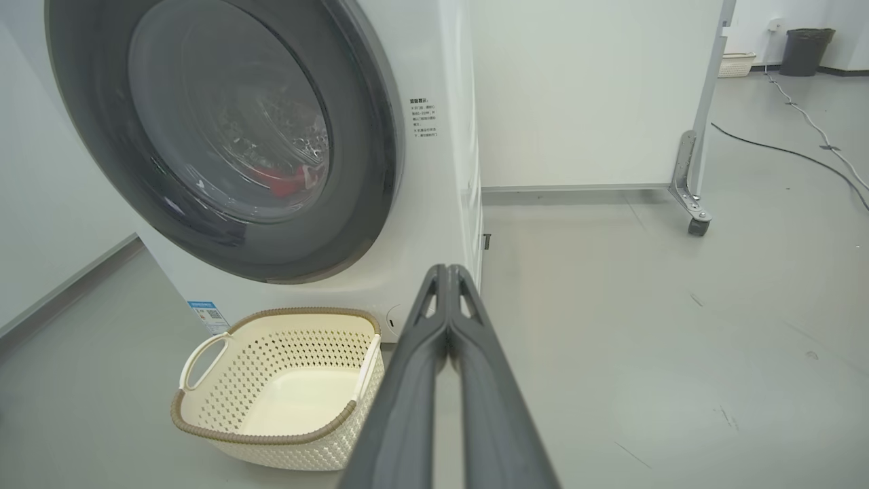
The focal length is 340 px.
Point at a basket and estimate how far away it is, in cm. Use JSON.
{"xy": [279, 399], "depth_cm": 59.2}
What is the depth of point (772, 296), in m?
0.66
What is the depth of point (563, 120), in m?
0.90
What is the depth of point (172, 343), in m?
0.75
